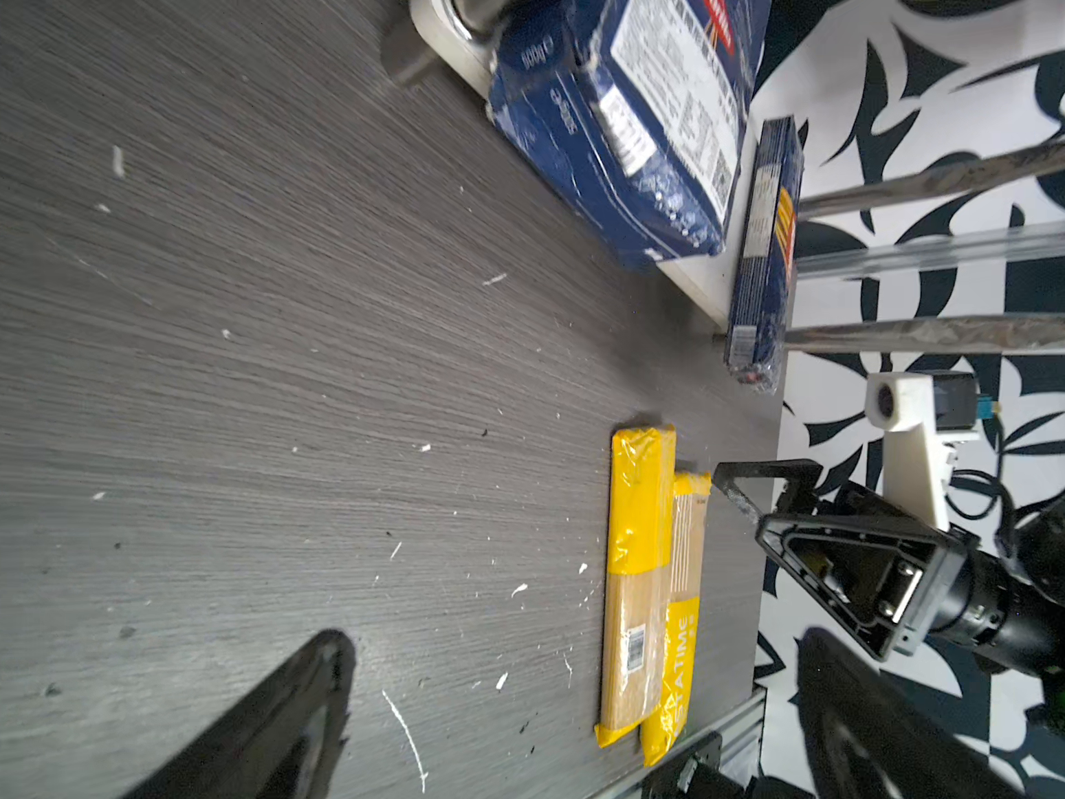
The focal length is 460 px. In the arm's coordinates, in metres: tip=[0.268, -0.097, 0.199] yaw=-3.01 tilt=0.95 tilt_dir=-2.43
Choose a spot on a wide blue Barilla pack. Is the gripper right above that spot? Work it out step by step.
Wide blue Barilla pack: pixel (622, 81)
Spot straight below the gripper: (263, 511)
Offset right in the picture ≈ 0.095 m
Offset up in the picture ≈ 0.175 m
Picture right, in the arm's axes = (cos(yaw), sin(yaw)) = (cos(-3.01), sin(-3.01)) = (-0.991, -0.131)
Picture up, in the arm's axes = (-sin(yaw), cos(yaw)) = (0.131, -0.991)
Move = offset right × picture right + offset up × picture up = 0.095 × (-0.991, -0.131) + 0.175 × (0.131, -0.991) = (-0.071, -0.186) m
Goal = tip + move = (0.268, -0.097) + (-0.071, -0.186) = (0.197, -0.283) m
Distance to move = √((-0.071)² + (-0.186)²) = 0.199 m
Lined up (within 0.02 m)? 0.199 ≥ 0.02, so no
